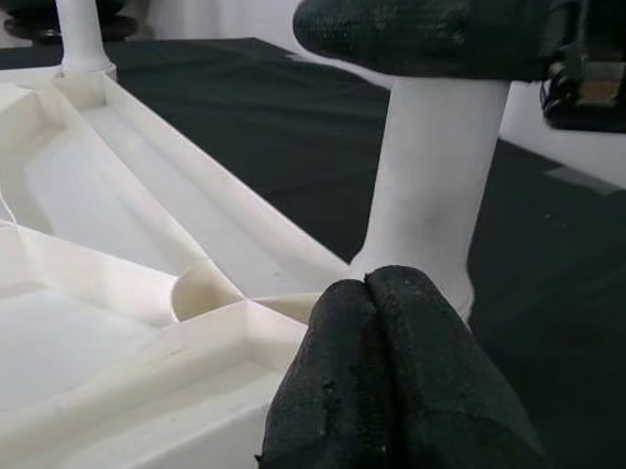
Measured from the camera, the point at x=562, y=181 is 0.424 m away.
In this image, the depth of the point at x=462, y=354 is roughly 0.066 m.
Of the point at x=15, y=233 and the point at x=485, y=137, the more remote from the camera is the point at x=15, y=233.
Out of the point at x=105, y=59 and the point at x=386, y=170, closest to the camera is the point at x=386, y=170.
